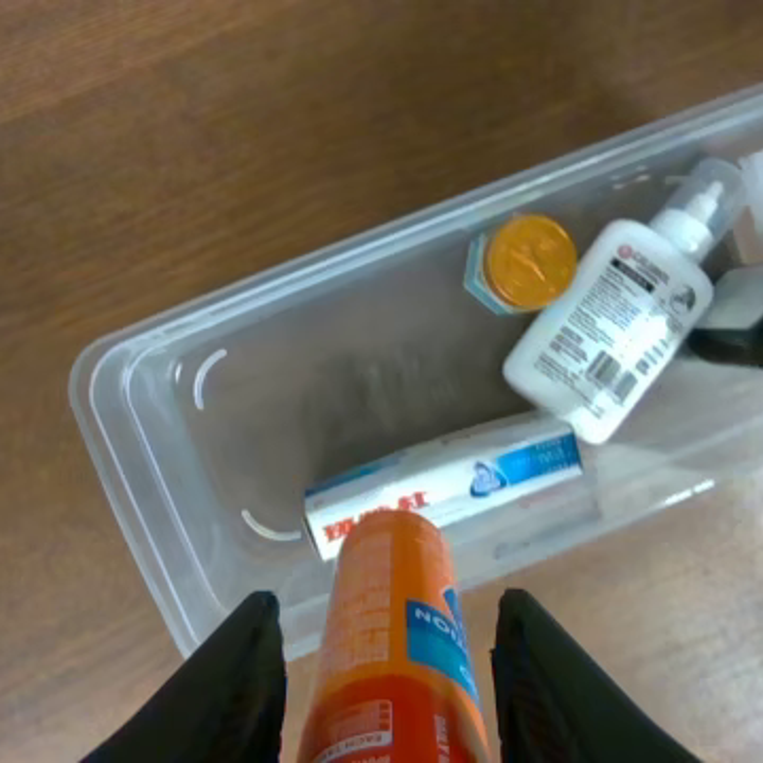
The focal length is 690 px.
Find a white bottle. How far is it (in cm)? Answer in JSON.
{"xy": [594, 350], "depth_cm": 31.6}
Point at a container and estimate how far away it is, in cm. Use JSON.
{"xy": [321, 367], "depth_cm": 34.2}
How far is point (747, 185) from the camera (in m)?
0.330
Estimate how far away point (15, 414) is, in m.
0.334
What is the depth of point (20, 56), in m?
0.323
